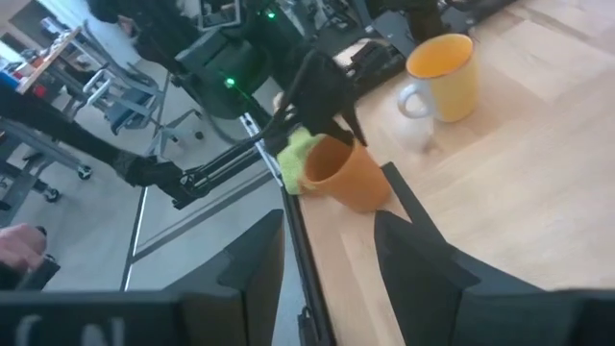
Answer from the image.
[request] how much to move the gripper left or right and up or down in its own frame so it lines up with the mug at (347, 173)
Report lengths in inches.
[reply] It's 1.5 inches to the right and 3.1 inches down.
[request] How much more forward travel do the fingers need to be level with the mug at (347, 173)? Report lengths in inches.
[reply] I'd say 10.3 inches.
